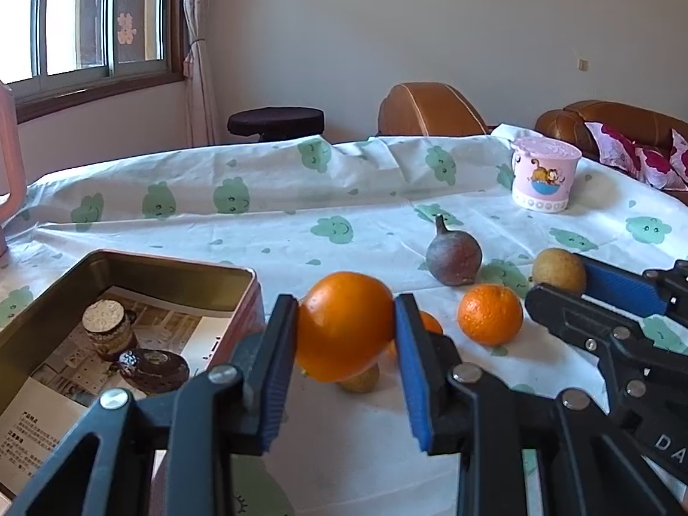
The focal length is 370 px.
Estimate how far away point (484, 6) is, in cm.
218.2
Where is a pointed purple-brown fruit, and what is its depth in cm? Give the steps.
Pixel: (453, 259)
Edges: (446, 286), (461, 231)
Span in pixels = √((461 - 446)² + (286 - 231)²) = 57 px
True span ≈ 4.7 cm
Depth = focal length · true span / span in pixels = 370 · 4.7 / 57 = 30.5 cm
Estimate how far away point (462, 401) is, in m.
0.07
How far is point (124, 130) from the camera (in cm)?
156.3
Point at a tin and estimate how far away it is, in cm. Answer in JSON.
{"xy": [128, 276], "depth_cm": 25.2}
